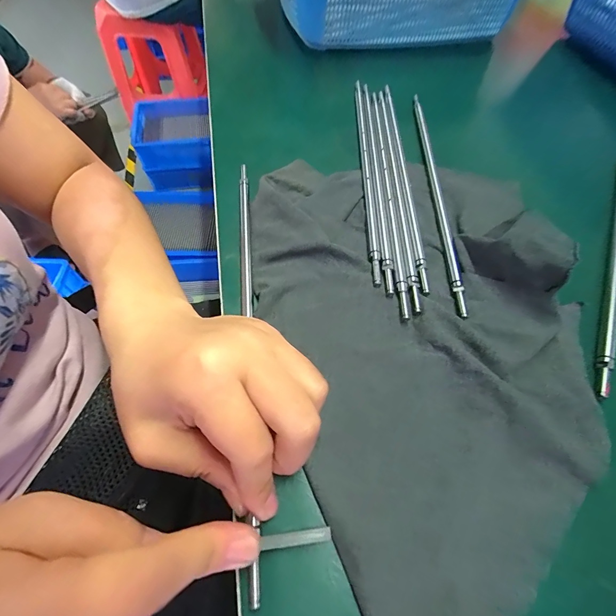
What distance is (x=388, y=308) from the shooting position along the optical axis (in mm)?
208

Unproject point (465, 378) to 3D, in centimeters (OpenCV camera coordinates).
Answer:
(9.0, 4.0, 18.1)

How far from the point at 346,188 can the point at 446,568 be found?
24.3 cm

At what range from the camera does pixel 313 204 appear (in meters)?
0.24

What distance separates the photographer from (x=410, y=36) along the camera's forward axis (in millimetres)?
383

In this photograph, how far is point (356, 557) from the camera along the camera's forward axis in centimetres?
13.5

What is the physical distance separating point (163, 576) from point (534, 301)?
0.23 m

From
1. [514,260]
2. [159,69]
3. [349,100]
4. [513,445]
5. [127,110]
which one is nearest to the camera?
[513,445]

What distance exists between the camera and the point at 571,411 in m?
0.17

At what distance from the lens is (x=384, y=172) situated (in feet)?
0.89

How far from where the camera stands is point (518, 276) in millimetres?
201

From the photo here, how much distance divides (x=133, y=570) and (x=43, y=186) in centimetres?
25.6

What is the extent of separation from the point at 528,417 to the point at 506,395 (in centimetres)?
1.5

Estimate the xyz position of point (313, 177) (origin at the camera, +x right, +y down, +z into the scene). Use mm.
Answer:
(5, -111, 269)

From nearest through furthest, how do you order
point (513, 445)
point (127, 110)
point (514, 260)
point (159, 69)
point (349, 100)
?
point (513, 445)
point (514, 260)
point (349, 100)
point (127, 110)
point (159, 69)

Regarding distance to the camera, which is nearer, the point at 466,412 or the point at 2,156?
the point at 466,412

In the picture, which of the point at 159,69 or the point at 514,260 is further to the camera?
the point at 159,69

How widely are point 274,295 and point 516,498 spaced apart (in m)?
0.17

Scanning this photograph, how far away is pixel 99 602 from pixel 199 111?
1.41 meters

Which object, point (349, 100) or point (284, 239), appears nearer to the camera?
point (284, 239)

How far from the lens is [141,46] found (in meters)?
1.25

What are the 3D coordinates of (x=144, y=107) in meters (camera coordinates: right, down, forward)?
(-0.600, -0.737, 1.160)

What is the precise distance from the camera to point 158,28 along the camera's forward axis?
102.2cm
